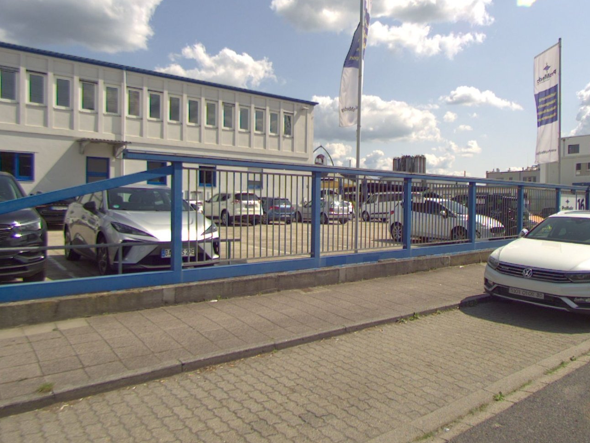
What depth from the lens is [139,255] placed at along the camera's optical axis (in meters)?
6.83

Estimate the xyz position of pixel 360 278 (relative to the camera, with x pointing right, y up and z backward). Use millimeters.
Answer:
(1184, -985, -8077)

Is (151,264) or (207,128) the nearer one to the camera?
(151,264)

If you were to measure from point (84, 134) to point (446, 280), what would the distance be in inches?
794

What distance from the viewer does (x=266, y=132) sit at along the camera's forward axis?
93.5ft

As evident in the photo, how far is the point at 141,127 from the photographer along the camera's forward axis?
24.3 metres

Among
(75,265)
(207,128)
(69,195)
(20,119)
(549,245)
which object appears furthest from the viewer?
(207,128)

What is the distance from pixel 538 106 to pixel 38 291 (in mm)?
17320

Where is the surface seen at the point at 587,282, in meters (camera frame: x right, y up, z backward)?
(3.85, -0.77, -5.69)

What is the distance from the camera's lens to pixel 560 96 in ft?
49.8

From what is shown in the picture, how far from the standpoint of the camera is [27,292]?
538 cm

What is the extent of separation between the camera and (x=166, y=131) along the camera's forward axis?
25.0 m

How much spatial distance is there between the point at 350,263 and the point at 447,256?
2.81m

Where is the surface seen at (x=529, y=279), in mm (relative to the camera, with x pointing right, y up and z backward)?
(3272, -784, -6097)

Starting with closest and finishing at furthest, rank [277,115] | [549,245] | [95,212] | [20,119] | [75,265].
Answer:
[549,245] → [95,212] → [75,265] → [20,119] → [277,115]

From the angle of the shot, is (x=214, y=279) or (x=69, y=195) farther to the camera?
(x=214, y=279)

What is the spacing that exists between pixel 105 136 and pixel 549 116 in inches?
793

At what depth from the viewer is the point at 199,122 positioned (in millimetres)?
26091

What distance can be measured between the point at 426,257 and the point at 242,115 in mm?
25835

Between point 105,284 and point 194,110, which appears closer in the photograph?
point 105,284

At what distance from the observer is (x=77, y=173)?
22.7 meters

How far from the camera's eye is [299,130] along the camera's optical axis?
29.9m

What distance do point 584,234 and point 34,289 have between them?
8.50 metres
